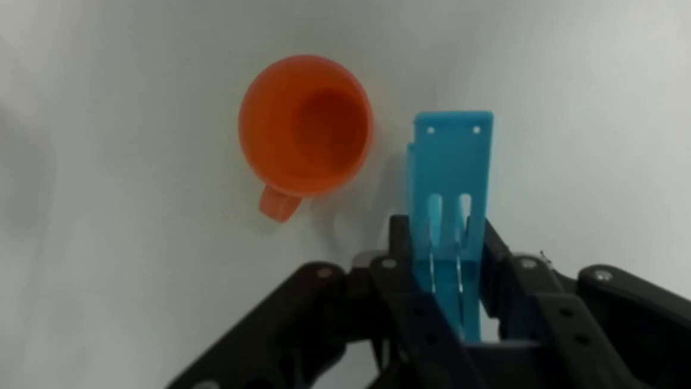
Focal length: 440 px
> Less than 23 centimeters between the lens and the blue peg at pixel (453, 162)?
Yes.
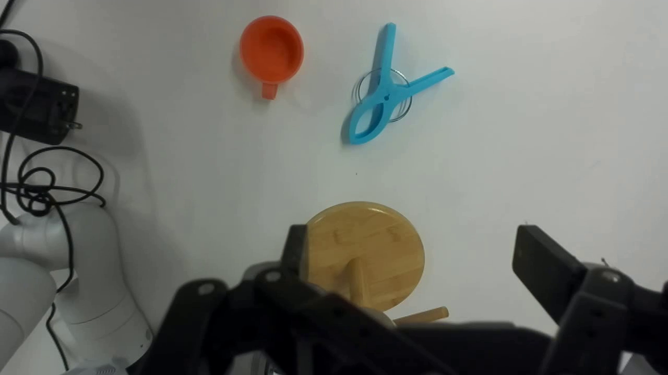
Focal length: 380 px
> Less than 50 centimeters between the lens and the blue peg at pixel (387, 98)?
Yes.
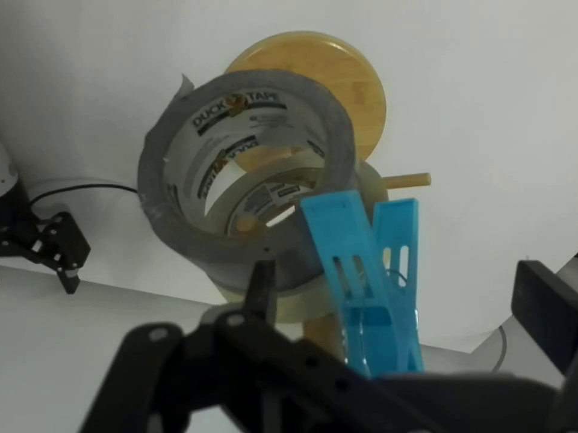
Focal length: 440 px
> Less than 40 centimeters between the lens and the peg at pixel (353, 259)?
Yes.
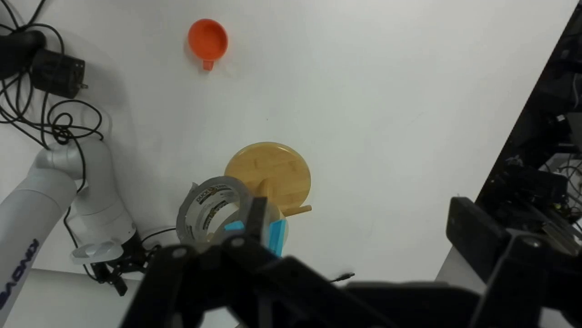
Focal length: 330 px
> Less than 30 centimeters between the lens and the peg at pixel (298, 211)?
No.
